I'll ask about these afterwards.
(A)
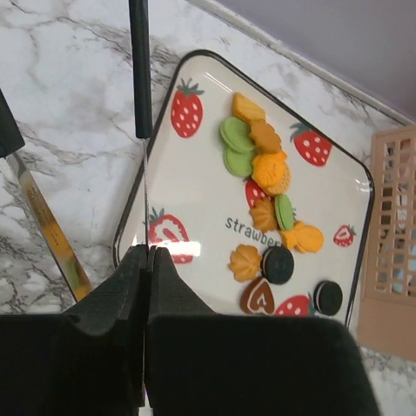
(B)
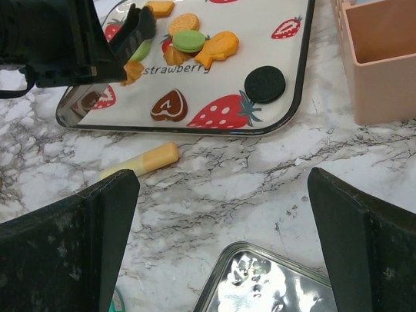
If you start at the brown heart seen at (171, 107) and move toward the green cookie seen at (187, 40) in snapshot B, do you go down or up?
up
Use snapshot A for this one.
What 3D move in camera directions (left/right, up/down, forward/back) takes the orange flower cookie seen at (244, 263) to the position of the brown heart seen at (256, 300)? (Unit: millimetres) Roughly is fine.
right 14; down 43; forward 5
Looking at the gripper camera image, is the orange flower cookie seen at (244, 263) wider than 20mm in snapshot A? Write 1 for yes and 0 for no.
1
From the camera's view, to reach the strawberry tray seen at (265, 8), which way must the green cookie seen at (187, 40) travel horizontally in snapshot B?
right
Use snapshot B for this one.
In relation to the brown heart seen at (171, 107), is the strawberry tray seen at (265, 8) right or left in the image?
right
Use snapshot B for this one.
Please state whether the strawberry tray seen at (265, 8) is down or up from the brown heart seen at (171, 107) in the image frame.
up
